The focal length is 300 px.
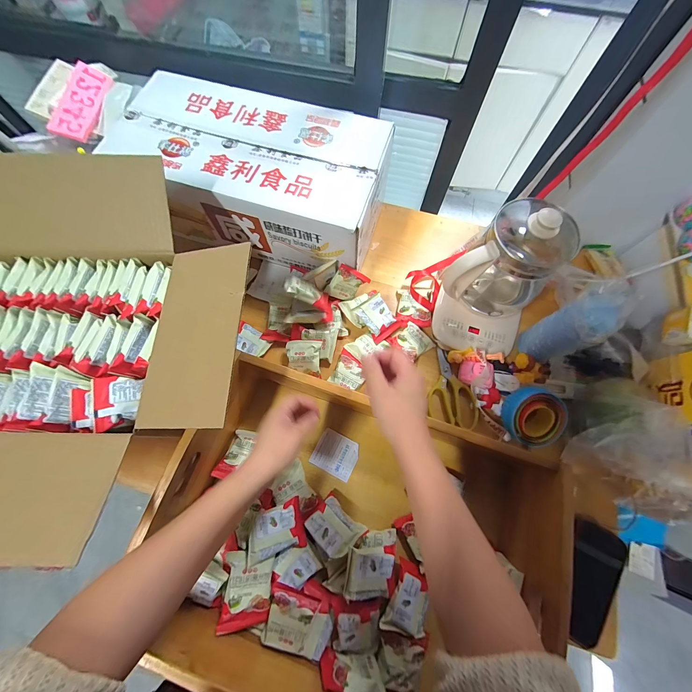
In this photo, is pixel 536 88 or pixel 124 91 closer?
pixel 124 91

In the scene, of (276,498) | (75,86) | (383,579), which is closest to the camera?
(383,579)

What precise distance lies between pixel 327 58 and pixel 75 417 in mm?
1473

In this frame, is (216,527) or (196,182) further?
(196,182)

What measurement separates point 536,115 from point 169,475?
168.7 centimetres

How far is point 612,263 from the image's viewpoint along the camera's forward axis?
639 millimetres

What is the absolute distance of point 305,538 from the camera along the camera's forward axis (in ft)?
1.512

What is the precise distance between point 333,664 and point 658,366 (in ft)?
2.290

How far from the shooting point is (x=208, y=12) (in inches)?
25.90

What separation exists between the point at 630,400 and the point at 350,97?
723 millimetres

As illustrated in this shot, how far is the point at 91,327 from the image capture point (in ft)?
1.417

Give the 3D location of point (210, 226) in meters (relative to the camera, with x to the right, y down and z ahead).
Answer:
(-0.277, -0.244, 0.602)

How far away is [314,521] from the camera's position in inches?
18.19

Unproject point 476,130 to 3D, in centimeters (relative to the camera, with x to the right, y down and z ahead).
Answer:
(59.1, -97.6, 133.4)

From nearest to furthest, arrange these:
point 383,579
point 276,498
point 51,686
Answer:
point 51,686 → point 383,579 → point 276,498

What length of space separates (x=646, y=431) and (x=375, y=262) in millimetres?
549

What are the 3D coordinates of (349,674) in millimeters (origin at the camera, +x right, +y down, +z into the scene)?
(4, 434, 389)

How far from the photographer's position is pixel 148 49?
580 millimetres

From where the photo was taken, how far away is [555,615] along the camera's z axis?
0.336m

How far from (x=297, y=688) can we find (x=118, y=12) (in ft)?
8.588

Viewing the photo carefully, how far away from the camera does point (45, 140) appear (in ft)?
1.769

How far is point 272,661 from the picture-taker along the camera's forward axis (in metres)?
0.395

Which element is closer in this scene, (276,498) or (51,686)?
(51,686)
